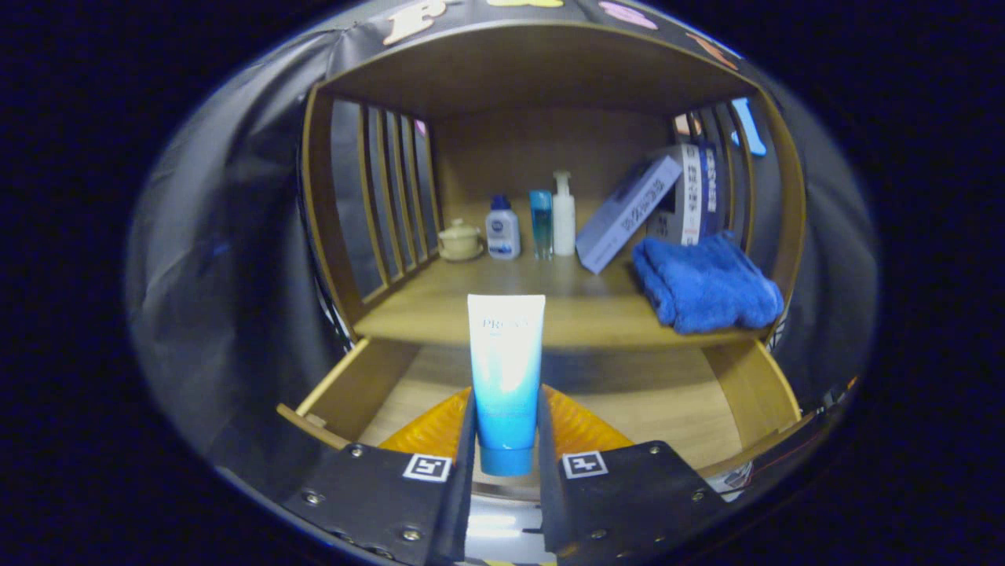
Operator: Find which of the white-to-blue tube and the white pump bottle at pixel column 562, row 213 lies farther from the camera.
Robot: Comparing how far the white-to-blue tube and the white pump bottle at pixel column 562, row 213 are from the camera, the farther is the white pump bottle.
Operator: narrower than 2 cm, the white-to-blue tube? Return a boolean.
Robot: false
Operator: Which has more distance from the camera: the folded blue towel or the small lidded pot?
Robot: Of the small lidded pot and the folded blue towel, the camera is farther from the small lidded pot.
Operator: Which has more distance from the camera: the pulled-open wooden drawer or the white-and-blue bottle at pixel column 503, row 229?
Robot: Between the pulled-open wooden drawer and the white-and-blue bottle at pixel column 503, row 229, the one that lies farther from the camera is the white-and-blue bottle.
